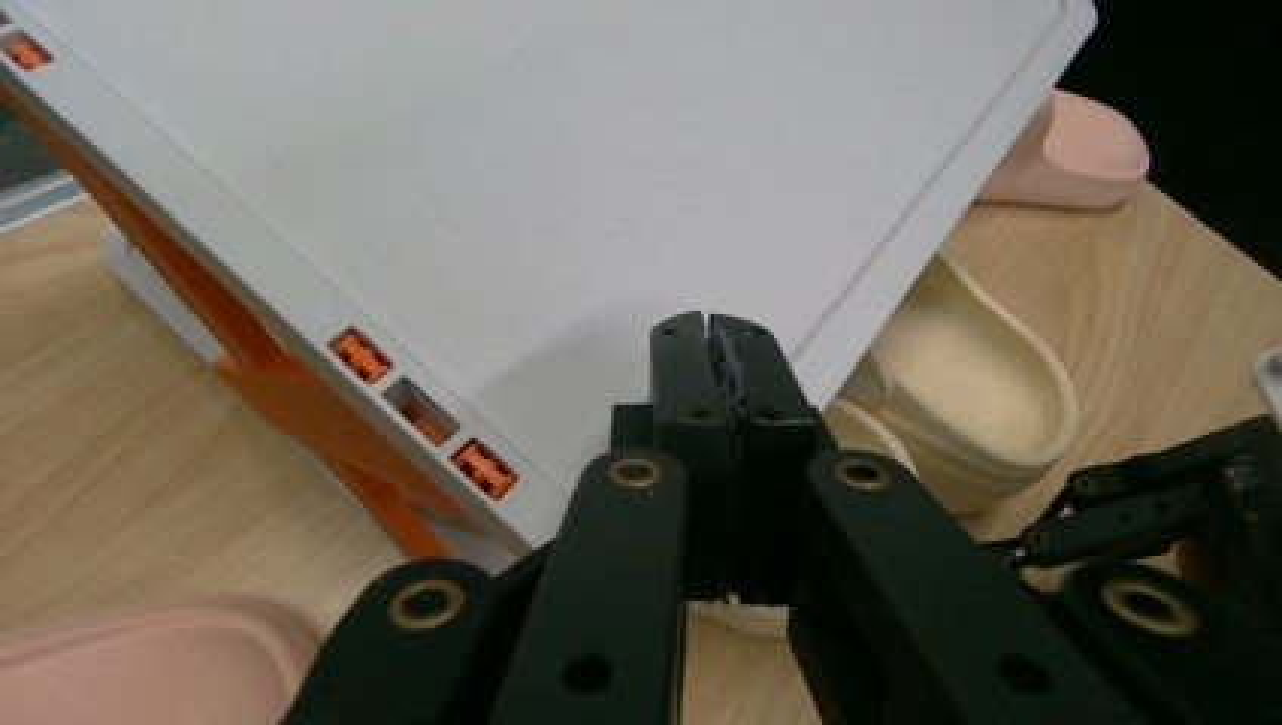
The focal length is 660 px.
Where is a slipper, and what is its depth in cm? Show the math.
Pixel: (1074, 164)
Edges: (1060, 207), (1069, 95)
Size in the image = √((1069 − 1060)² + (207 − 95)²) = 112 px
Actual size ≈ 7.1 cm
Distance = focal length × actual size ÷ size in the image = 660 × 7.1 ÷ 112 = 41.8 cm
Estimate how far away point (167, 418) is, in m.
0.25
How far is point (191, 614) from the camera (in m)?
0.20
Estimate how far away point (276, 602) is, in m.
0.23
